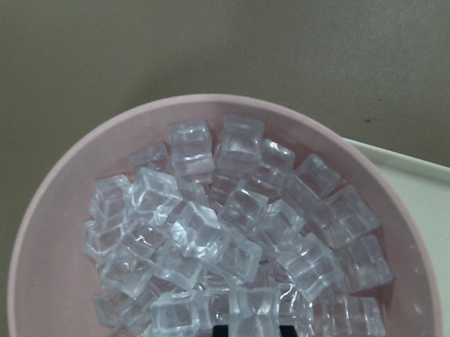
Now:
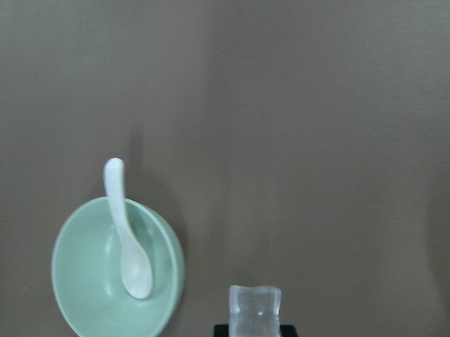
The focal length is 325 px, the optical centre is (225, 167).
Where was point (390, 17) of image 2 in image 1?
out of view
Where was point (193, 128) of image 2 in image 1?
out of view
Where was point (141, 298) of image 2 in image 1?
out of view
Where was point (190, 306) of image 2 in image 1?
out of view
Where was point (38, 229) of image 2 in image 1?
out of view
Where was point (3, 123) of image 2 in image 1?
out of view
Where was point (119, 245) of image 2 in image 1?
out of view
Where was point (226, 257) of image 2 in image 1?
out of view
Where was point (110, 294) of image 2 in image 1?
out of view
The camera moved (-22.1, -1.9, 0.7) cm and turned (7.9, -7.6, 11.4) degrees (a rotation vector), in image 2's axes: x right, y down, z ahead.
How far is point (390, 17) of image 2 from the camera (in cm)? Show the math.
Match in image 1: out of view, so can't triangulate
Estimated depth ≈ 29.2 cm
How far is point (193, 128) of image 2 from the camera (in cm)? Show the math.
Match in image 1: out of view, so can't triangulate
Estimated depth ≈ 34.3 cm
